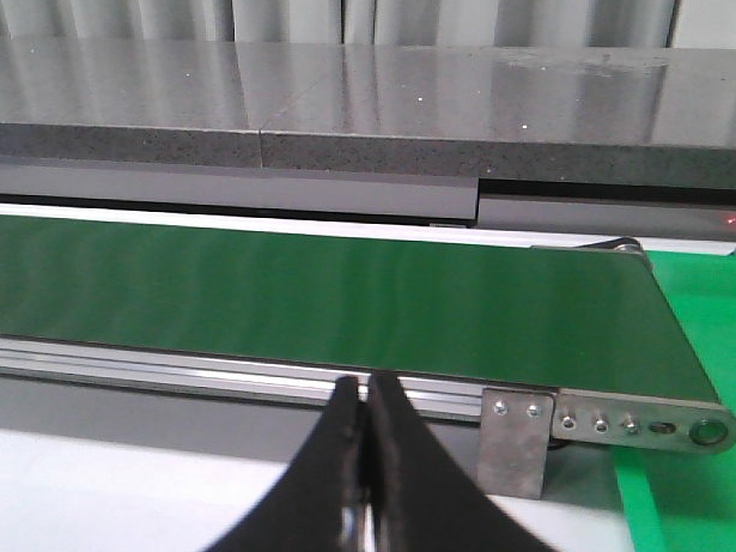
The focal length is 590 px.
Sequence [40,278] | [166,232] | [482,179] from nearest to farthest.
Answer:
[40,278] < [166,232] < [482,179]

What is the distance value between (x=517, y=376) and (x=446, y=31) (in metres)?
0.933

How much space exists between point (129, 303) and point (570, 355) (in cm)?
25.4

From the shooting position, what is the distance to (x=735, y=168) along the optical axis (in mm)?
533

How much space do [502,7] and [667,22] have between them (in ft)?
0.947

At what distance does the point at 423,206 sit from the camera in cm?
61.5

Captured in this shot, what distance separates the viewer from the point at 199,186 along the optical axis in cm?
63.6

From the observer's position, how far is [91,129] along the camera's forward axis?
607 mm

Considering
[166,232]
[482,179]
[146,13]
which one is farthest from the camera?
[146,13]

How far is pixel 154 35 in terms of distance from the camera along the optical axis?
1140 mm

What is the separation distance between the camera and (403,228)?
24.07 inches

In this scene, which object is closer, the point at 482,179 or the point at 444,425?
the point at 444,425

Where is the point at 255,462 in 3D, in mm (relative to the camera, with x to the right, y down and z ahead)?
(-64, 106, 341)

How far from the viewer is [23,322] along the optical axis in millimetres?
340

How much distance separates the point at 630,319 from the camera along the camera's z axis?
13.41 inches

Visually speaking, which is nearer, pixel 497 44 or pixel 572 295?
pixel 572 295

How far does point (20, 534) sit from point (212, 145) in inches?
15.61

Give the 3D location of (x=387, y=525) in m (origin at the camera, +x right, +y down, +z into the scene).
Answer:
(0.002, 0.030, 0.074)

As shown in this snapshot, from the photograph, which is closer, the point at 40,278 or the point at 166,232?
the point at 40,278

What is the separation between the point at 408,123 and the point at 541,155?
0.139 metres

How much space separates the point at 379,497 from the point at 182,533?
0.252 meters

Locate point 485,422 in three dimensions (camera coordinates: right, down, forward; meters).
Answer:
(0.059, 0.073, 0.300)

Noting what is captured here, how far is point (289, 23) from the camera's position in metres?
1.099
